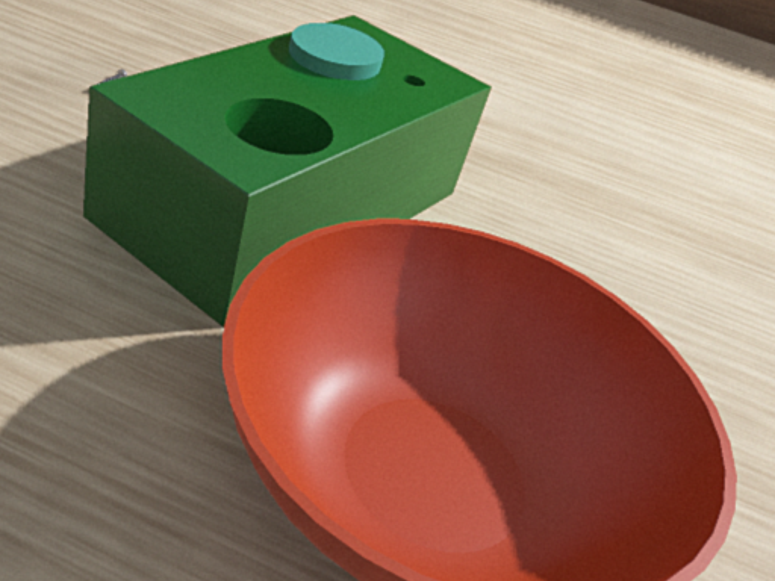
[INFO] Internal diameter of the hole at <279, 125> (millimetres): 39mm
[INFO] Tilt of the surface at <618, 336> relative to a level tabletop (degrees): 72°
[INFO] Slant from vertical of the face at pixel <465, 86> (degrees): 89°
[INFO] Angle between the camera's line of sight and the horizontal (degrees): 37°
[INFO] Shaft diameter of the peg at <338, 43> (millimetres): 39mm
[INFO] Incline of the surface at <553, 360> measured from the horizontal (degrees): 53°
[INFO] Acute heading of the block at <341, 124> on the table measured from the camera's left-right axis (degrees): 53°
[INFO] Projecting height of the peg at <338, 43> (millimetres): 7mm
